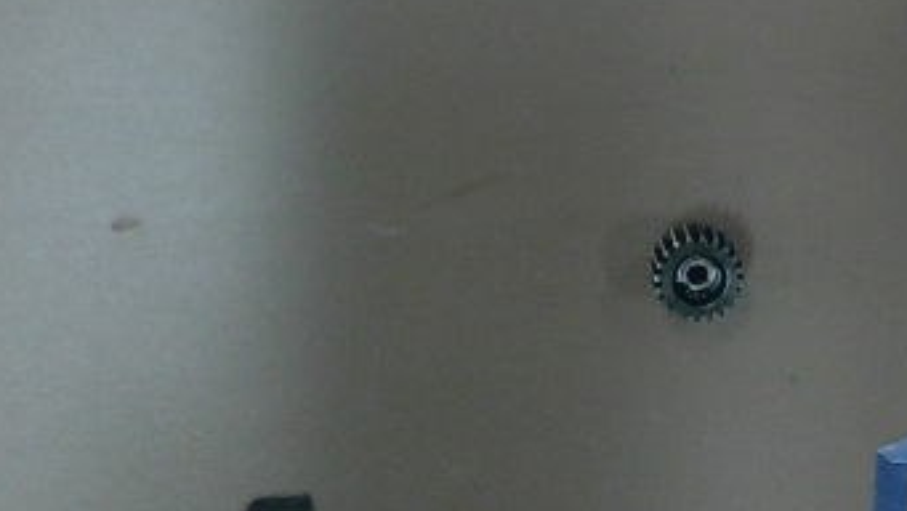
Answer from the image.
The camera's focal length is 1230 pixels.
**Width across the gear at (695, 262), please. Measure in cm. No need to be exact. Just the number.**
2

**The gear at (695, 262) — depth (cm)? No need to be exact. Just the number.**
30

